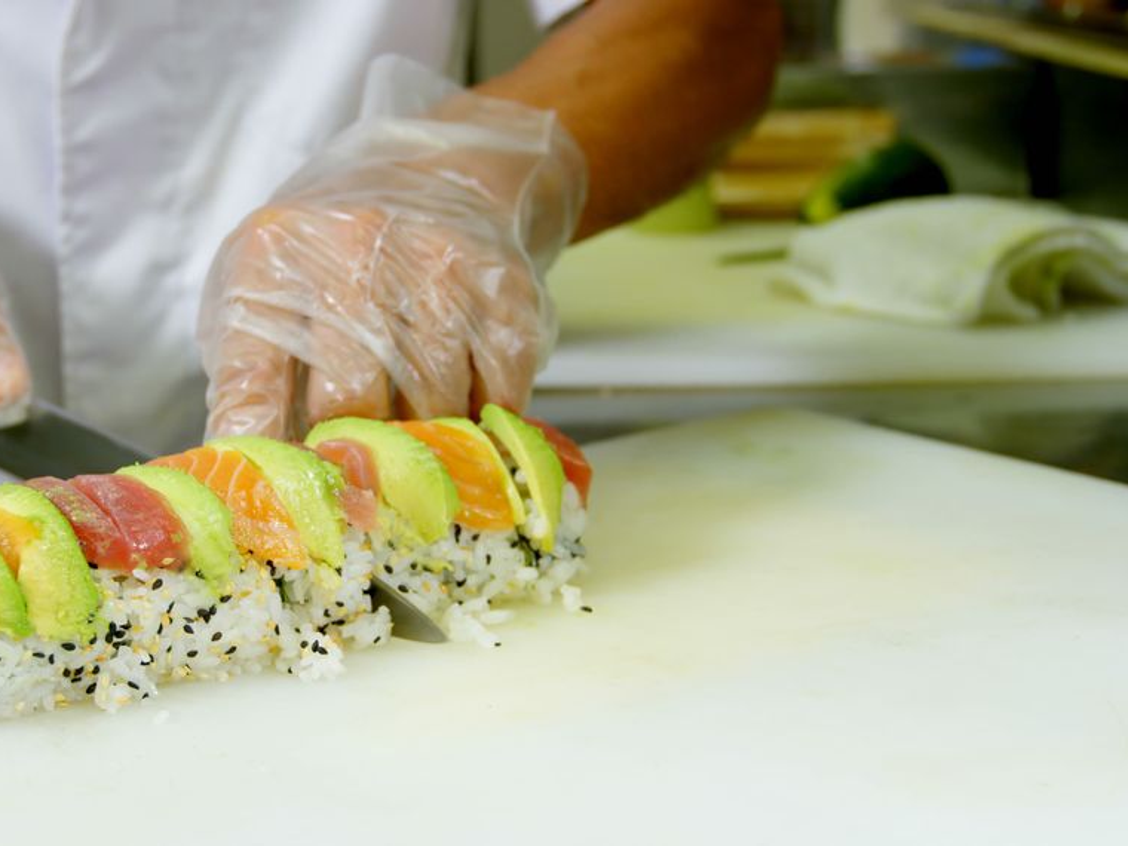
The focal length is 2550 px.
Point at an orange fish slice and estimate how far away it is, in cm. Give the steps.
Pixel: (245, 503)
Opposite edges: (192, 448), (306, 566)
Apparent size = sqrt((306 - 192)^2 + (566 - 448)^2) = 164 px
Actual size ≈ 4.0 cm
Distance = focal length * actual size / apparent size = 2550 * 4.0 / 164 = 62.2 cm
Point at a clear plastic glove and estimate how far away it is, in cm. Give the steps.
Pixel: (395, 266)
Opposite edges: (208, 423), (558, 125)
Apparent size = sqrt((558 - 208)^2 + (423 - 125)^2) = 460 px
Actual size ≈ 12.4 cm
Distance = focal length * actual size / apparent size = 2550 * 12.4 / 460 = 68.7 cm
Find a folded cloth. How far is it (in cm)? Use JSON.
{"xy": [983, 260], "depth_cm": 102.2}
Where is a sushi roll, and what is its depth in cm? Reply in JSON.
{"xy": [217, 561], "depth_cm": 61.4}
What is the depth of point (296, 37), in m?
0.819
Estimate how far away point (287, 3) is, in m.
0.814
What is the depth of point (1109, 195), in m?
1.236
